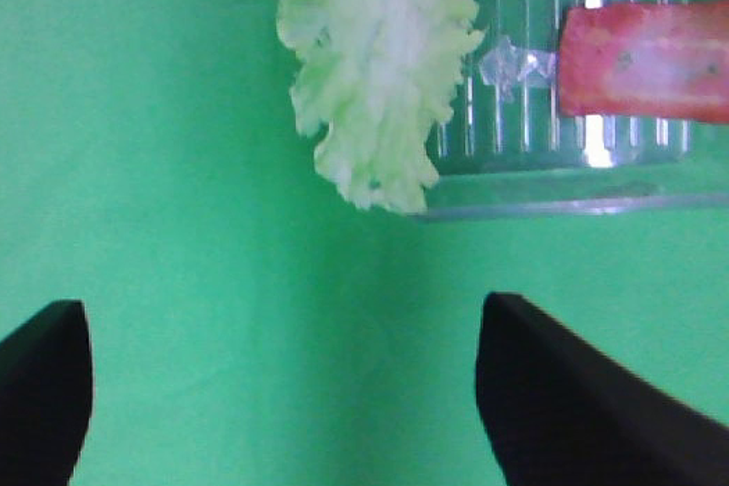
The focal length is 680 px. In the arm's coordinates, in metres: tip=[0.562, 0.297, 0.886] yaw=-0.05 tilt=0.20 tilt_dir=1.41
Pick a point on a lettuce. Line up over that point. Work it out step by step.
Lettuce: at (375, 2)
Spot straight below the gripper: (265, 181)
Offset right in the image ≈ 0.030 m
Offset up in the image ≈ 0.066 m
Image right, in the arm's axes = (cos(yaw), sin(yaw)) = (cos(-0.05), sin(-0.05)) = (0.999, -0.050)
Image up, in the arm's axes = (-sin(yaw), cos(yaw)) = (0.050, 0.999)
Move = offset right × image right + offset up × image up = 0.030 × (0.999, -0.050) + 0.066 × (0.050, 0.999) = (0.033, 0.064) m
New position = tip + move = (0.562, 0.297) + (0.033, 0.064) = (0.595, 0.361) m
Length of the move = √(0.033² + 0.064²) = 0.072 m
Lined up before moving (within 0.02 m)? 0.072 ≥ 0.02, so no
